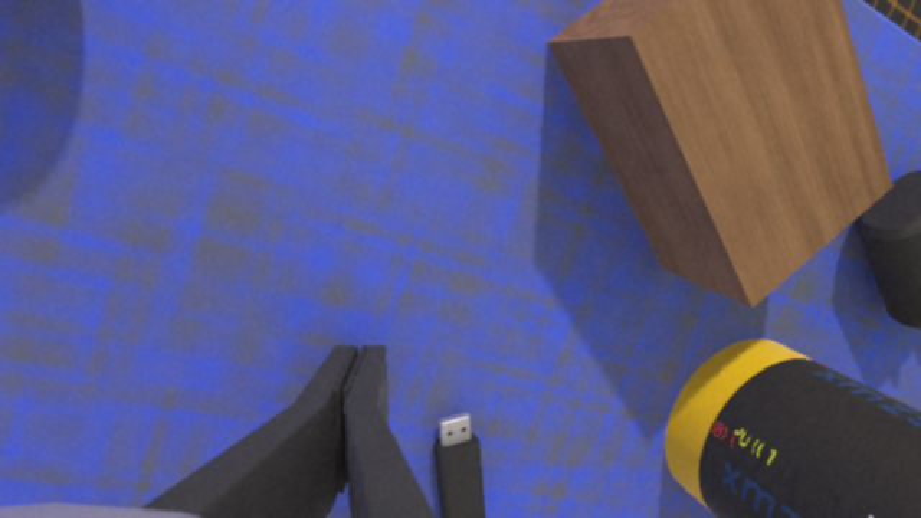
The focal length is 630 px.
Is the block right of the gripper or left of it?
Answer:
right
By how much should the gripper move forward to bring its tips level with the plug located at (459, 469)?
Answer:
0.8 cm
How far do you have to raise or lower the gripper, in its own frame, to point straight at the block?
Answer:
up: 5.9 cm
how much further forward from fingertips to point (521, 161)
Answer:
1.7 cm
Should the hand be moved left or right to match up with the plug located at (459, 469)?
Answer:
right
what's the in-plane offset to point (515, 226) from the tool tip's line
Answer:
right: 3.6 cm / up: 3.6 cm
